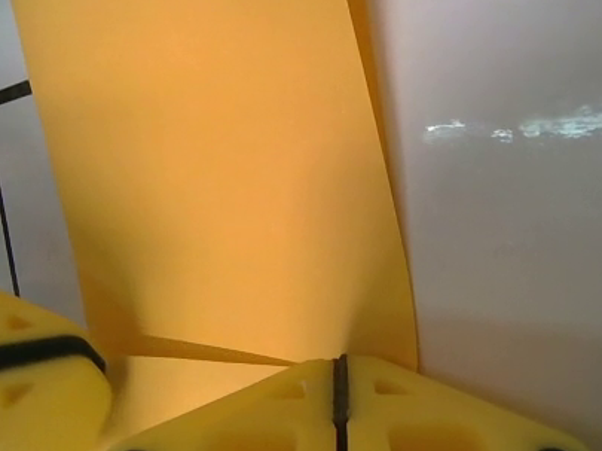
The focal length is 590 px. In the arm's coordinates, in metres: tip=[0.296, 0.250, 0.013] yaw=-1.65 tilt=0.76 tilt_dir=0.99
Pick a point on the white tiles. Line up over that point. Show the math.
White tiles: at (598, 119)
Spot straight below the gripper: (352, 383)
Gap right in the picture ≈ 0.036 m
Gap up in the picture ≈ 0.043 m
Picture right, in the arm's axes = (cos(yaw), sin(yaw)) = (cos(-1.65), sin(-1.65)) = (-0.079, -0.997)
Picture up, in the arm's axes = (-sin(yaw), cos(yaw)) = (0.997, -0.079)
Move = gap right * picture right + gap up * picture up = 0.036 * (-0.079, -0.997) + 0.043 * (0.997, -0.079) = (0.040, -0.039) m
Target = tip + move = (0.296, 0.250) + (0.040, -0.039) = (0.336, 0.211) m
Length of the move = sqrt(0.040^2 + (-0.039)^2) = 0.056 m
Lined up before moving (within 0.02 m)? 0.056 >= 0.02, so no
